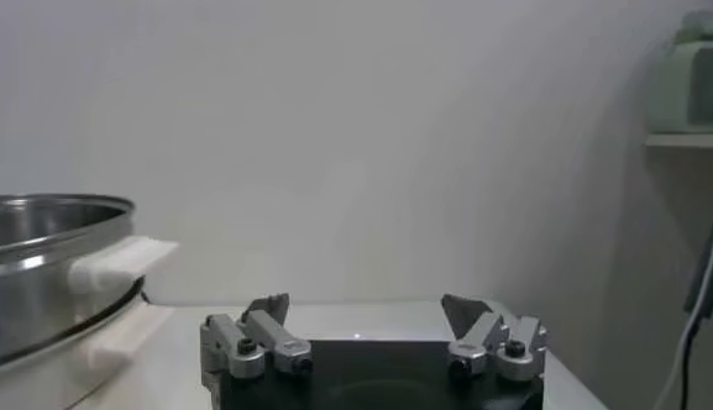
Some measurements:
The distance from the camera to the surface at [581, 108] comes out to 0.652m.
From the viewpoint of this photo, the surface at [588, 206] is 0.689m away.
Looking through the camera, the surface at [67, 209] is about 0.416m away.
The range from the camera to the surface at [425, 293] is 0.703m.
